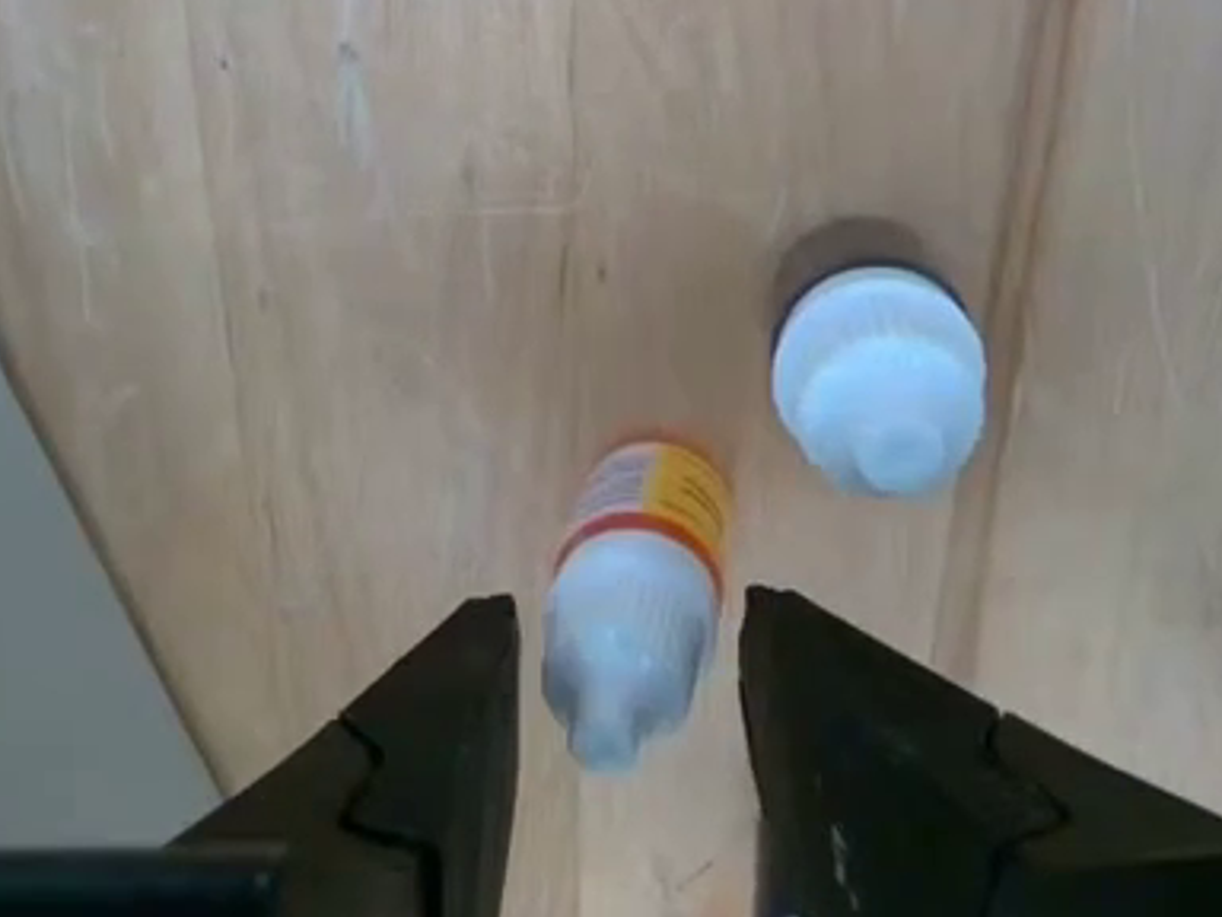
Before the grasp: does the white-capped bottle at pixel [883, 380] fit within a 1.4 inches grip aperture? Yes
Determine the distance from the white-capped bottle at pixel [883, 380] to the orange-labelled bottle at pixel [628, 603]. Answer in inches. 1.2
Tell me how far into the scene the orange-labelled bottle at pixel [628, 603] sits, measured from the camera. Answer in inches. 3.8
